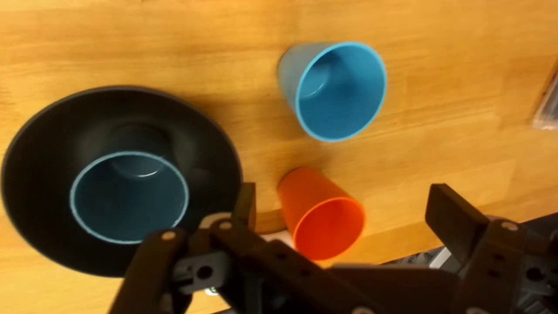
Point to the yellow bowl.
This image doesn't seem to have a yellow bowl in it.
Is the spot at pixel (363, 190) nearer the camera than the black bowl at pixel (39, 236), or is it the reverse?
The black bowl at pixel (39, 236), I think.
